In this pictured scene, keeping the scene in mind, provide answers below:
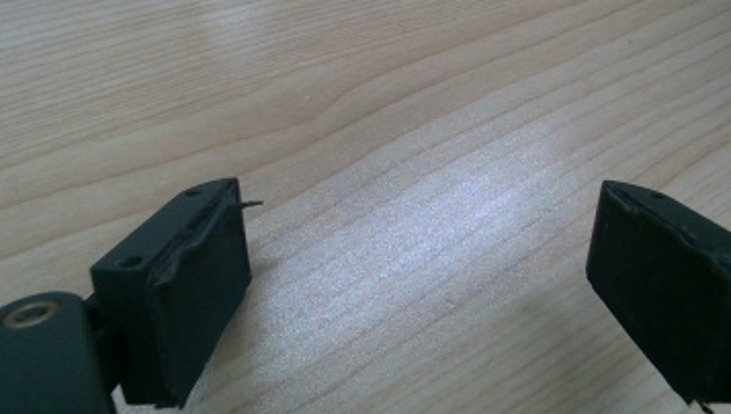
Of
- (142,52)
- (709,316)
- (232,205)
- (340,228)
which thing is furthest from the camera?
(142,52)

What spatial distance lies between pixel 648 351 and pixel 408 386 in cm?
4.8

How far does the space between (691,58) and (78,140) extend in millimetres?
203

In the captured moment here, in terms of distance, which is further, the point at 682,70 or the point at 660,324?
the point at 682,70

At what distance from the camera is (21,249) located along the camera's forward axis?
0.346ft

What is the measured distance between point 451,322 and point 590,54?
0.112 meters

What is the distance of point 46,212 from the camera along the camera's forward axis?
110mm

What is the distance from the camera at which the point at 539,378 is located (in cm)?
10.0

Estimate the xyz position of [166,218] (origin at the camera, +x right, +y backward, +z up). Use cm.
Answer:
(-3.4, -7.7, -0.2)

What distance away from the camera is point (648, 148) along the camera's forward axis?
0.135 meters

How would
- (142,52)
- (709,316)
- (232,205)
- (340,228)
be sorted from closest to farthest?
1. (709,316)
2. (232,205)
3. (340,228)
4. (142,52)

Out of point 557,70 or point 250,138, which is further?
point 557,70

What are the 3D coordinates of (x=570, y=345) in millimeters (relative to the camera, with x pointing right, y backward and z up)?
(50, -104, -34)

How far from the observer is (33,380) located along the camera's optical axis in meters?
0.054

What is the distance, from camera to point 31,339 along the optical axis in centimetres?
6.0

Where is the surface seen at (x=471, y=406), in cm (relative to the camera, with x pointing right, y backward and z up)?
(2.4, -9.6, -4.4)

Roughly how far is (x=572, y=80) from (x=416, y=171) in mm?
68

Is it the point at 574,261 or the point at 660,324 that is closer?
the point at 660,324

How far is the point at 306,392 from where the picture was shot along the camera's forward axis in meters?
0.096

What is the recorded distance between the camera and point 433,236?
0.115 meters

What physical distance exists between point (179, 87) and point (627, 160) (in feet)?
0.448

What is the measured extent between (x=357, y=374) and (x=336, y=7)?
120 mm

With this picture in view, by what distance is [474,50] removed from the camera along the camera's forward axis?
0.489 ft
